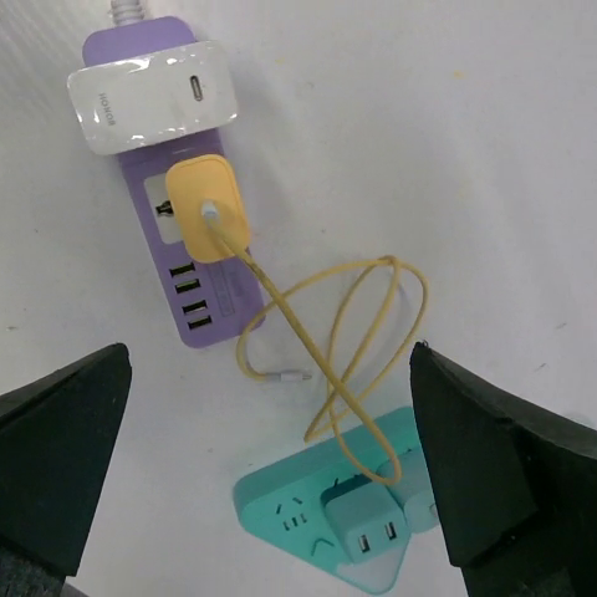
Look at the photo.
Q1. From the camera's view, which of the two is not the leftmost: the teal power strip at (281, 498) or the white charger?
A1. the teal power strip

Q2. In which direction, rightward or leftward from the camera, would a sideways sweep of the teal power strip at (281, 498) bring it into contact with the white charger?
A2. leftward

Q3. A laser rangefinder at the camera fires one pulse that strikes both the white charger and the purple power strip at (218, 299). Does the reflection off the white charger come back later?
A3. no

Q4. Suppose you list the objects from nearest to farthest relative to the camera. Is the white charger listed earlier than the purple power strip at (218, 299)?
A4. yes

